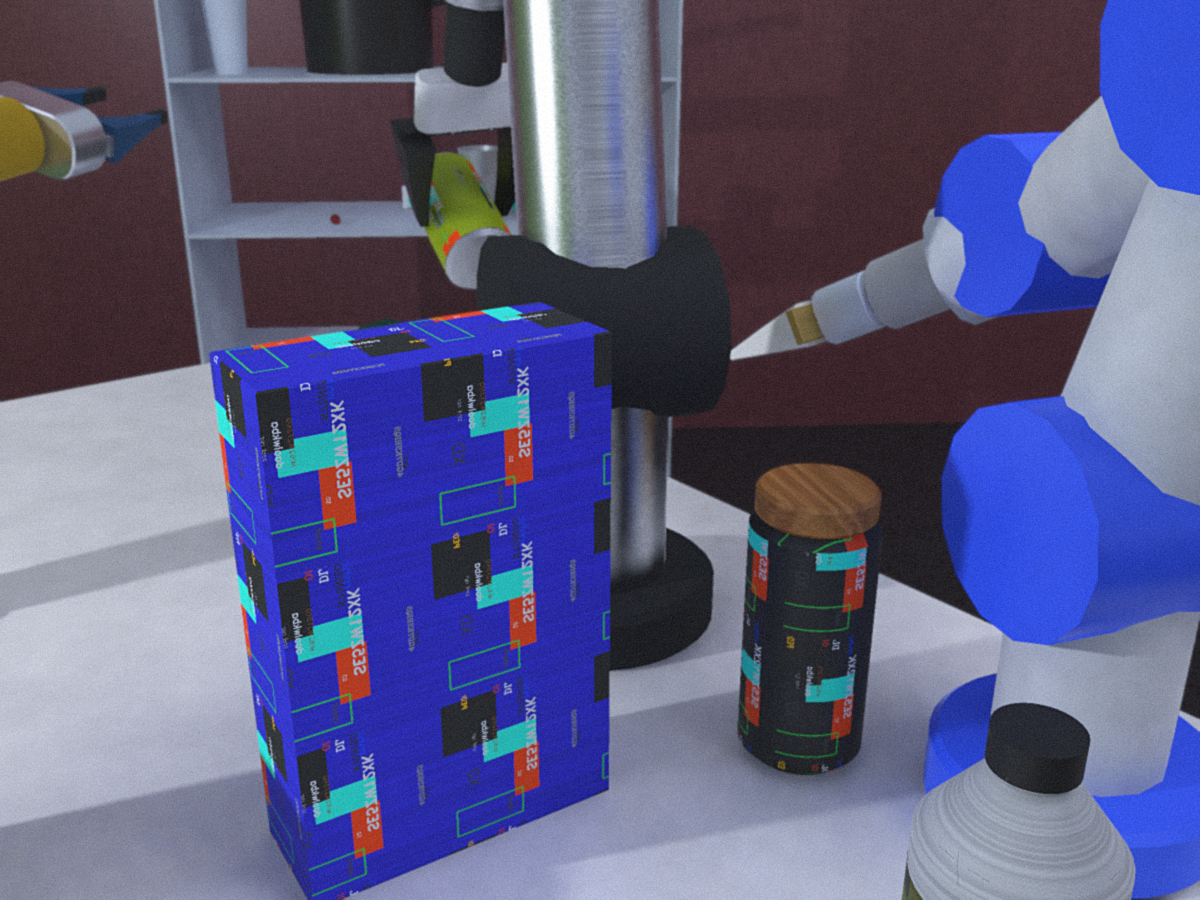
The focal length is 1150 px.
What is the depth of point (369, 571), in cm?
44.9
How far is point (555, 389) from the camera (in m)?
0.469
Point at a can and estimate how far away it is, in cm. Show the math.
Position in the image: (460, 217)
Edge pixels: (429, 236), (492, 201)
Size in pixels = sqrt((492 - 429)**2 + (236 - 201)**2) = 72 px
True size ~ 6.3 cm
Depth = focal length * true size / size in pixels = 1150 * 6.3 / 72 = 100.6 cm
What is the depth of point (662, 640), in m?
0.660
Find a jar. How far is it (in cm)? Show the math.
Position in the image: (808, 616)
Edge pixels: (801, 774), (819, 464)
Size in pixels = sqrt((819 - 801)**2 + (774 - 464)**2) = 311 px
True size ~ 15.2 cm
Depth = focal length * true size / size in pixels = 1150 * 15.2 / 311 = 56.2 cm
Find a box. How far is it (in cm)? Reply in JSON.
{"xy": [422, 581], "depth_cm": 46.3}
